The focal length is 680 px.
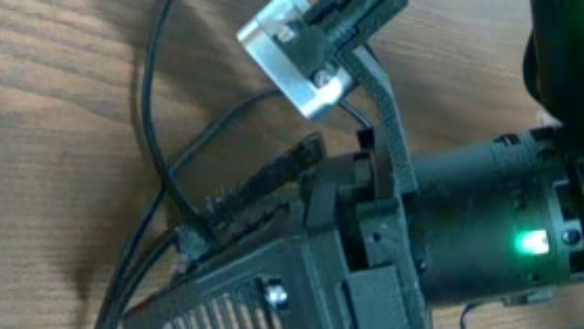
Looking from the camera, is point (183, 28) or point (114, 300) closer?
point (114, 300)

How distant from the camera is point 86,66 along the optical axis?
313mm

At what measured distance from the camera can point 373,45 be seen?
1.538 ft

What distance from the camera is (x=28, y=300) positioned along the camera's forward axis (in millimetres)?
261

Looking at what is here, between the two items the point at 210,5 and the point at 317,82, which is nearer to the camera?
the point at 317,82

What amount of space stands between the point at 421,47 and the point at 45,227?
12.80 inches

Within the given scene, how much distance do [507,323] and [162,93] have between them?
0.277m

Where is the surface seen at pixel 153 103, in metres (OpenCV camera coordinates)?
(-0.068, -0.030, 0.331)

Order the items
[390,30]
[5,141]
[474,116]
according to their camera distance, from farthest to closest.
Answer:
1. [474,116]
2. [390,30]
3. [5,141]

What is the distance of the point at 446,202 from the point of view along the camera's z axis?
0.755 ft

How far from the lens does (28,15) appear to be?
0.302 m

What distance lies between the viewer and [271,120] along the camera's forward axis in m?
0.379

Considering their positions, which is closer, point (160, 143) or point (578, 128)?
point (578, 128)

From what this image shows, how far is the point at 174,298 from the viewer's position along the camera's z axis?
22.6 cm

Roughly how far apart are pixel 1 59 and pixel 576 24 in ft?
0.739

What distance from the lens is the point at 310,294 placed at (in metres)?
0.205

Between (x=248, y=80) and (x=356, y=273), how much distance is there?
0.190 m

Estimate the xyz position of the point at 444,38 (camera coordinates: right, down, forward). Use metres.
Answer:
(0.118, -0.098, 0.533)

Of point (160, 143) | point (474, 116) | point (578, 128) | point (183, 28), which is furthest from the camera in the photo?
point (474, 116)

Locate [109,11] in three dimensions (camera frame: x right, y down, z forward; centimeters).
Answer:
(-9.1, -7.6, 33.2)

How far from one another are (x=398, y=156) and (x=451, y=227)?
0.029 meters

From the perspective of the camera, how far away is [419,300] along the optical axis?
0.695 ft

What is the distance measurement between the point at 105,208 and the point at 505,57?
0.411 meters
